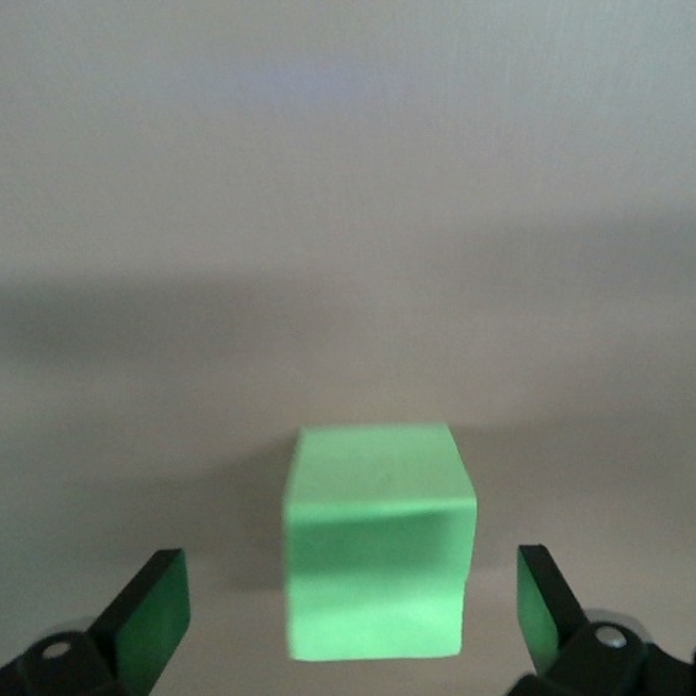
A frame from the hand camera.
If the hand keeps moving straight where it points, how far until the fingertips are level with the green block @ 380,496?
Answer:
0.8 centimeters
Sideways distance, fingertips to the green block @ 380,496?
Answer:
0.7 centimeters to the right
